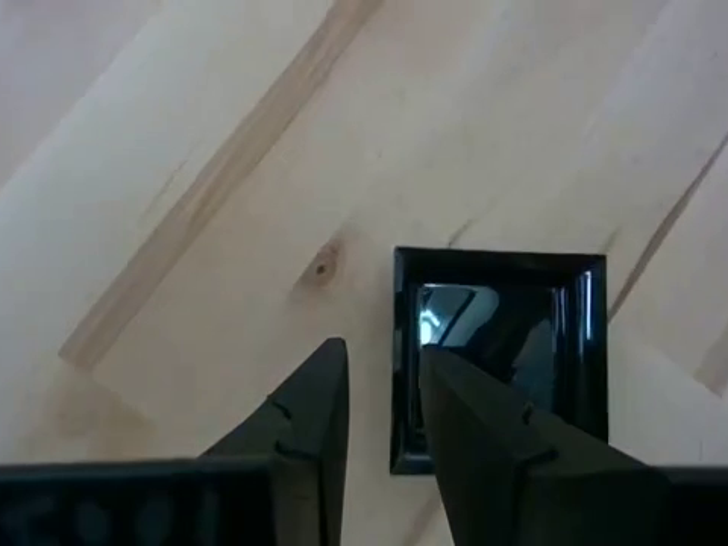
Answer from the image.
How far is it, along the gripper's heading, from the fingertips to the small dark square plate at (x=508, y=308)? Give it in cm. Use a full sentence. Along where the gripper points, the separation between its tips and the small dark square plate at (x=508, y=308) is 3.8cm.
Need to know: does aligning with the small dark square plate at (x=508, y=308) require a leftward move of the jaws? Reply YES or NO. NO
